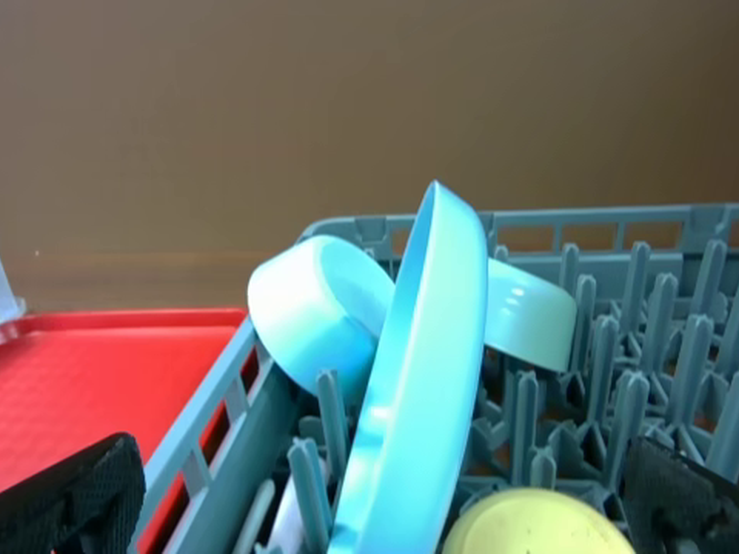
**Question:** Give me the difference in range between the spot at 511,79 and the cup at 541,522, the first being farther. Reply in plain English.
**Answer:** The additional distance from the camera to the spot at 511,79, beyond the cup at 541,522, is 13.8 in.

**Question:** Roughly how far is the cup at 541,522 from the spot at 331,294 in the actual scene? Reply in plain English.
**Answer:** distance from the cup at 541,522 to the spot at 331,294 is roughly 7.0 in

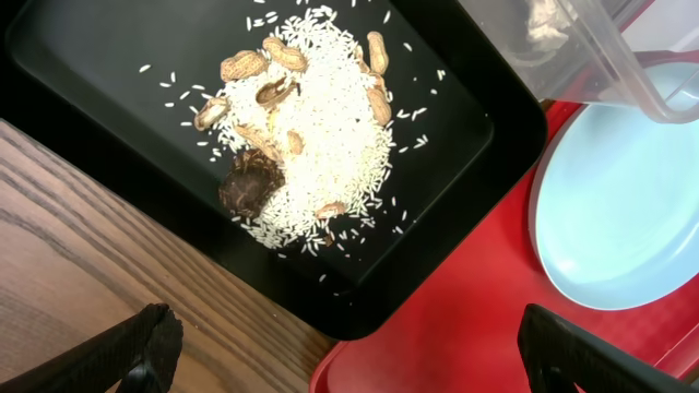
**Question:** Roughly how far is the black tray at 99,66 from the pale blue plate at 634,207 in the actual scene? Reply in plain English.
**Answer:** distance from the black tray at 99,66 to the pale blue plate at 634,207 is roughly 15.0 in

